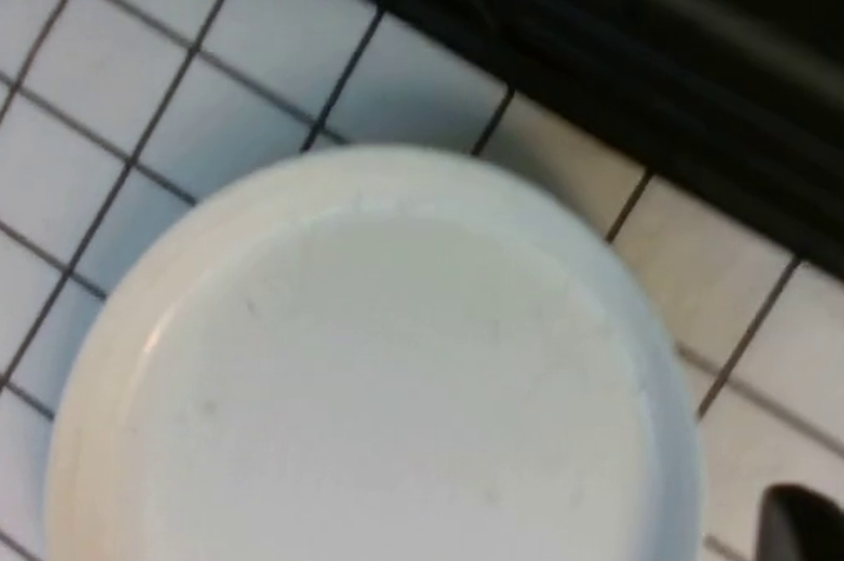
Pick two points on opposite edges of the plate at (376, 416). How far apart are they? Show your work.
Physical size ≈ 19.8 cm
Edge pixels: (59, 405), (689, 405)
Size in the image = 689 - 59 = 630 px
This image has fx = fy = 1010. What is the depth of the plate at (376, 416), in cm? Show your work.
Depth = focal length * physical size / size in the image = 1010 * 19.8 / 630 = 31.7 cm
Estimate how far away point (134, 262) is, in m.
0.348
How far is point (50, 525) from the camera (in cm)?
32.7
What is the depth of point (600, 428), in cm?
30.8
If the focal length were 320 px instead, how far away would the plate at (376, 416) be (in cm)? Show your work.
Depth = focal length * physical size / size in the image = 320 * 19.8 / 630 = 10.1 cm
